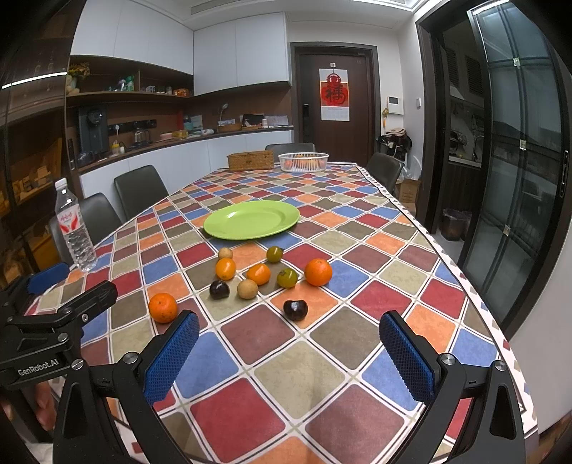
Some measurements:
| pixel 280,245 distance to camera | 41.3 centimeters |
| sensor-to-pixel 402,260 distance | 35.2 centimeters |
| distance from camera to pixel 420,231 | 43.3 centimeters |
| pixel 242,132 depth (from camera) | 200.2 centimeters |
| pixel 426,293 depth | 27.4 centimeters |
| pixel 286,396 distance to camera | 16.9 centimeters |
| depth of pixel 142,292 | 30.0 centimeters |
